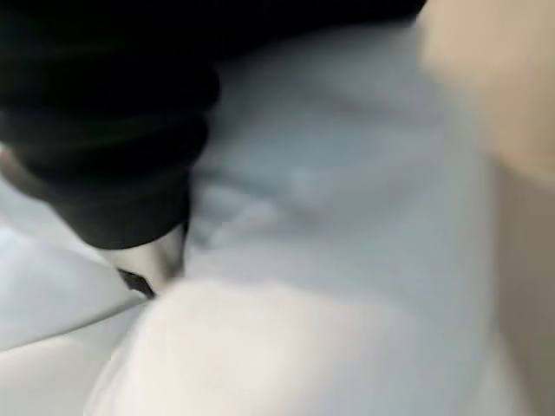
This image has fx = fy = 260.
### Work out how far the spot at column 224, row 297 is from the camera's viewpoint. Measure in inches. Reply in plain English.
The estimated depth of the spot at column 224, row 297 from the camera is 3.6 in.

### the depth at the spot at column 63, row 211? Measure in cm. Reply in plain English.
The distance from the camera to the spot at column 63, row 211 is 8.3 cm.

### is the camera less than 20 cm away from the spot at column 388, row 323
Yes.

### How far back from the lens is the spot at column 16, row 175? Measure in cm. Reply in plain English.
Seen from the camera, the spot at column 16, row 175 lies at a depth of 7.0 cm.

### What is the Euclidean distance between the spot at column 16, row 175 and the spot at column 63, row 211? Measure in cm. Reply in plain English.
A straight line from the spot at column 16, row 175 to the spot at column 63, row 211 would be 1.6 cm long.

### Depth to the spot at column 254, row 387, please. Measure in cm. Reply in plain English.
The spot at column 254, row 387 sits 8.0 cm from the camera.

